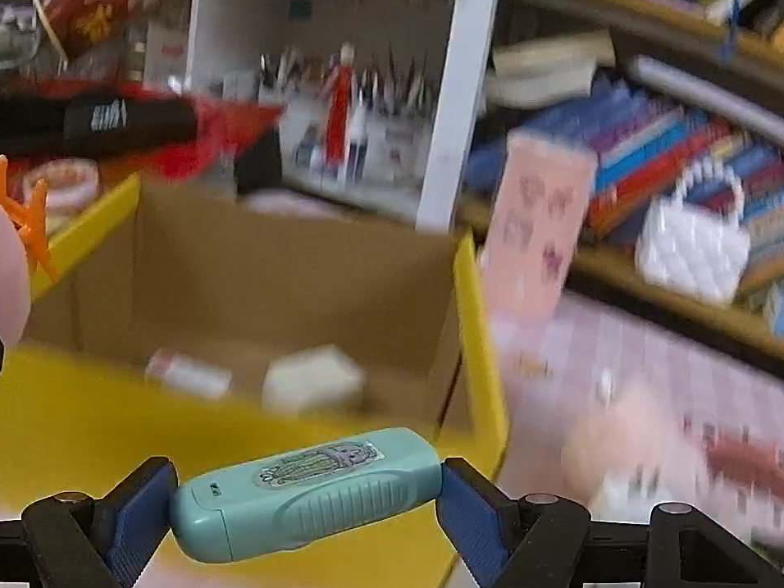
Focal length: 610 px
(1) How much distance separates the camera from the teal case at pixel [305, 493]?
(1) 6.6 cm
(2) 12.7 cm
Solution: 2
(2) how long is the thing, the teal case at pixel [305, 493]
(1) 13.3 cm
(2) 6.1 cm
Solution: 2
